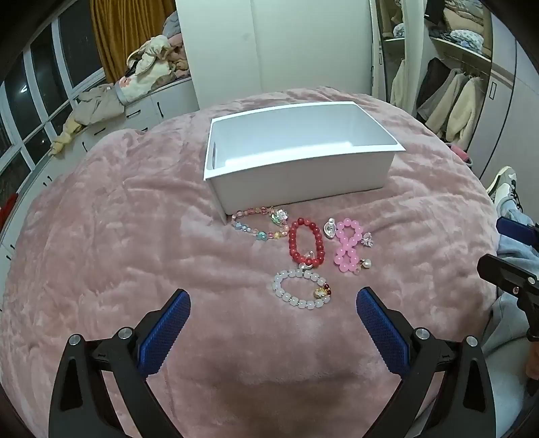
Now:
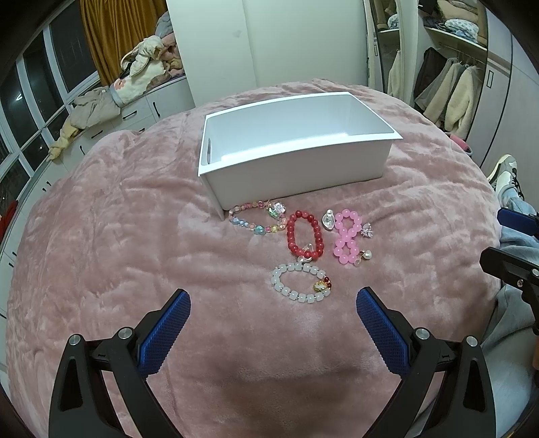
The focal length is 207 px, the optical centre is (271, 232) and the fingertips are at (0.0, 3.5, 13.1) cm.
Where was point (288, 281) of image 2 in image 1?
[289, 287]
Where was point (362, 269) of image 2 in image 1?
[361, 277]
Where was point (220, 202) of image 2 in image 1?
[224, 207]
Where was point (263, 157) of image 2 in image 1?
[269, 164]
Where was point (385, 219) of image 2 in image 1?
[385, 229]
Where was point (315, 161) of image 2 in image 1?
[319, 171]
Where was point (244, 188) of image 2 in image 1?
[248, 193]
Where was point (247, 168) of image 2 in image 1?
[253, 175]
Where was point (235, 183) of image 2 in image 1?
[240, 189]
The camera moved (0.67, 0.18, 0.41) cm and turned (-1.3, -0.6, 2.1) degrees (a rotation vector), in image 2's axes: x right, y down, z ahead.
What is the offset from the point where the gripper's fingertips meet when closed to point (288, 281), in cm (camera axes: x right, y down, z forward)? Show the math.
In image 1: (289, 287)
Lens distortion: small
Corrected for the turn = (289, 287) rotated by (1.3, 0.6, -2.1) degrees = (293, 281)
Shift in x = 293 - 288 = 5 px, too small to triangulate
Depth by eye ≈ 24.3 cm
Right of the camera = (x - centre x) × depth / focal length = (288 - 271) × 24.3 / 207 = 2.0 cm
Down from the camera = (y - centre y) × depth / focal length = (281 - 232) × 24.3 / 207 = 5.8 cm
From the fingertips = (right, down, depth) - fingertips = (2.0, 5.8, 24.3) - (0.0, 3.5, 13.1) = (2.0, 2.3, 11.2) cm
Between the fingers? no
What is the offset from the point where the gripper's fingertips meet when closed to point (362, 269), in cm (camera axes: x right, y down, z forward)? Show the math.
In image 1: (361, 277)
Lens distortion: small
Corrected for the turn = (361, 277) rotated by (1.3, 0.6, -2.1) degrees = (365, 269)
Shift in x = 365 - 362 = 3 px, too small to triangulate
Depth by eye ≈ 23.7 cm
Right of the camera ≈ 11.3 cm
Down from the camera ≈ 4.5 cm
From the fingertips = (right, down, depth) - fingertips = (11.3, 4.5, 23.7) - (0.0, 3.5, 13.1) = (11.3, 1.0, 10.6) cm
Between the fingers? no
